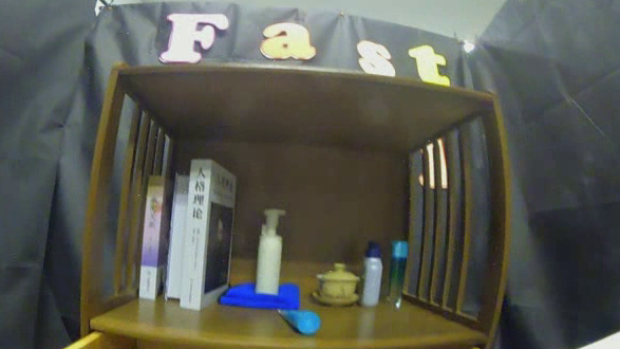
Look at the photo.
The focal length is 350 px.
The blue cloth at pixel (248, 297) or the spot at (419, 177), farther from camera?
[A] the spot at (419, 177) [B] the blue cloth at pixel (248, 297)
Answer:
[A]
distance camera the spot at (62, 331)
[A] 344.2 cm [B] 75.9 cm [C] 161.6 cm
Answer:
[B]
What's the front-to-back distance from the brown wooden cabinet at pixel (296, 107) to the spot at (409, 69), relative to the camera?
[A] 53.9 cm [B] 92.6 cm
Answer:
[B]
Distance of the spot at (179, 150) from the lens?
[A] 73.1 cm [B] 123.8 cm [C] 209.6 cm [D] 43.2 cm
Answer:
[A]
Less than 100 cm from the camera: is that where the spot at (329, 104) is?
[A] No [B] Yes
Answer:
[B]
